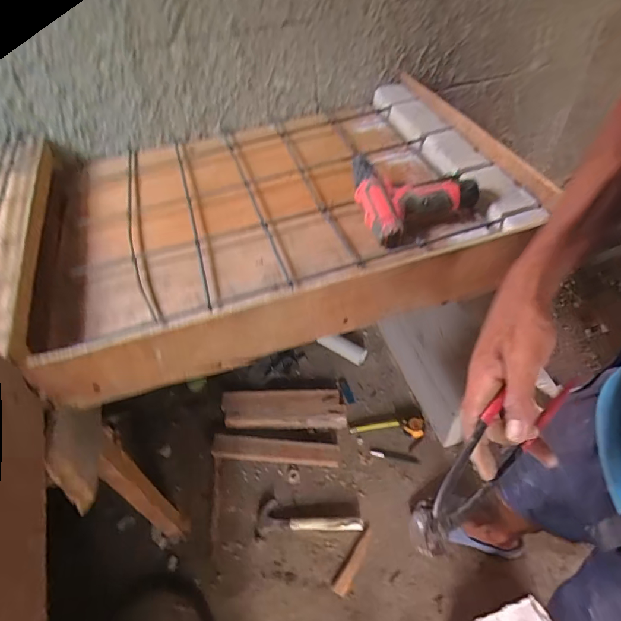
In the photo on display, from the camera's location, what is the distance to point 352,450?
4.363ft

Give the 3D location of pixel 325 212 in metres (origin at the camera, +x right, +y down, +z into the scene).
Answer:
(0.027, -0.177, 0.771)

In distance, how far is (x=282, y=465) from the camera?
131.5cm

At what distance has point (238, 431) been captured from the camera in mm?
1381

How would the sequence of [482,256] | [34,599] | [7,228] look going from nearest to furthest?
1. [34,599]
2. [482,256]
3. [7,228]

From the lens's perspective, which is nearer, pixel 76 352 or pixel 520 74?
pixel 76 352

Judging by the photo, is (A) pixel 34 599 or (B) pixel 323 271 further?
(B) pixel 323 271

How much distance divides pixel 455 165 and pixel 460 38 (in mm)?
451

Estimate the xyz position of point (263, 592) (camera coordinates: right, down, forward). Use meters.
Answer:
(-0.122, 0.728, 1.106)

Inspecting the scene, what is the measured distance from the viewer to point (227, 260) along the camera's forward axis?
73.5 centimetres

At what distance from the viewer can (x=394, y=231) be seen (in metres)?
0.676

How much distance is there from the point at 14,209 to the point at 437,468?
48.13 inches

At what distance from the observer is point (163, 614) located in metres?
1.087

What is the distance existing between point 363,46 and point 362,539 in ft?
4.098

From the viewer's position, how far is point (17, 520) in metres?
0.468

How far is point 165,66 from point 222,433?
1006 mm

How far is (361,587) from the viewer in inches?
43.24

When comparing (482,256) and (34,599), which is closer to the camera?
(34,599)

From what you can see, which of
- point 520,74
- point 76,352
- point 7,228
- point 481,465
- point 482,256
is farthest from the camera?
point 520,74

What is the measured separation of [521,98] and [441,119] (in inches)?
15.52

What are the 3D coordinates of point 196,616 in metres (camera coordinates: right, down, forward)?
(-0.289, 0.775, 1.085)

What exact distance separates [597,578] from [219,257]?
2.316 ft

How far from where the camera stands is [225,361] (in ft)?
2.134
